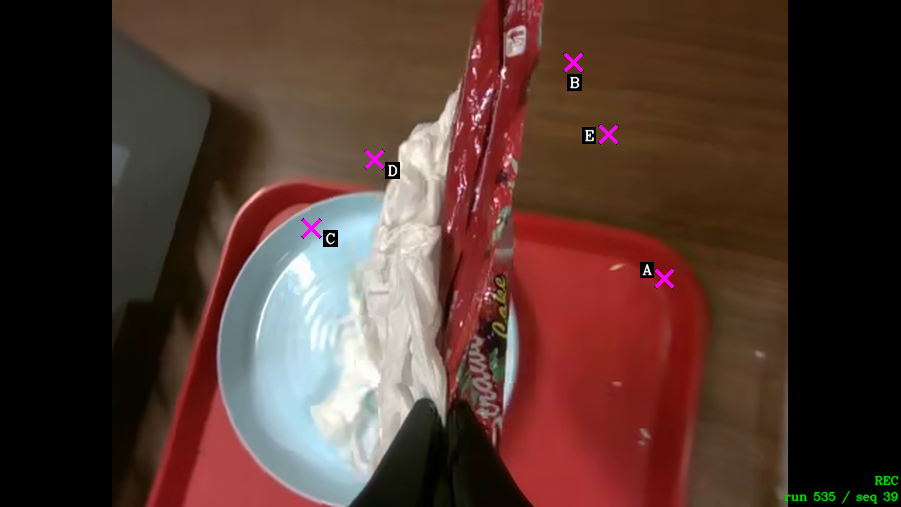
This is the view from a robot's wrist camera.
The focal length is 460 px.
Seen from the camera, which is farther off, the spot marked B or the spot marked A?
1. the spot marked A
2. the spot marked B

2

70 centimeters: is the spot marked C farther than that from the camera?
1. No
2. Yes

1

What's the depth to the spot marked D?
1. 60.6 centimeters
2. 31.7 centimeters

2

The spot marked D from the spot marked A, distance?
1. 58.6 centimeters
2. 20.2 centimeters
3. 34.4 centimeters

2

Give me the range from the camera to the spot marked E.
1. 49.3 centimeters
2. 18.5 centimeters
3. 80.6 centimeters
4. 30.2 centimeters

4

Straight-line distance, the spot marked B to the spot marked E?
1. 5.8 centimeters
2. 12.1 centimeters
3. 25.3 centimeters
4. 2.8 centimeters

1

